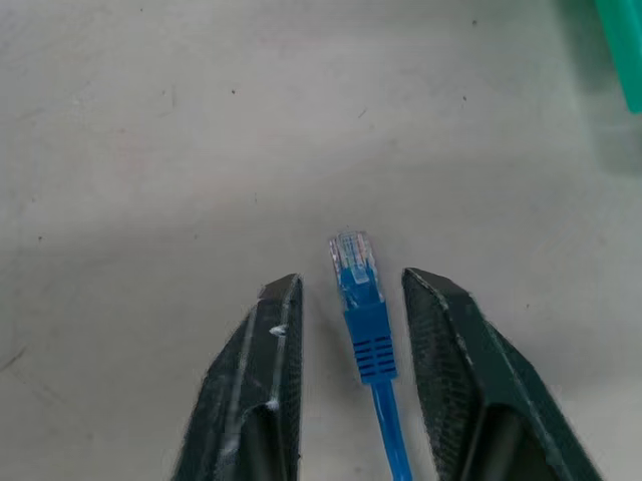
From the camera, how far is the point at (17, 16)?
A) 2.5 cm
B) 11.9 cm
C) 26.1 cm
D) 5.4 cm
B
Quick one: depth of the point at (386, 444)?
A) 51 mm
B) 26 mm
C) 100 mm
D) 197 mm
C
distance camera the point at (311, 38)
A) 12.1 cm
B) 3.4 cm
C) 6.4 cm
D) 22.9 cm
A
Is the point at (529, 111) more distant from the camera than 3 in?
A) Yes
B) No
A
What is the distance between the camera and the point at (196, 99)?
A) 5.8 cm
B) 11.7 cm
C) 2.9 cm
B
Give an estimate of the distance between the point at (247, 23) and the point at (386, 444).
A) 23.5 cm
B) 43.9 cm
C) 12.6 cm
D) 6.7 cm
C
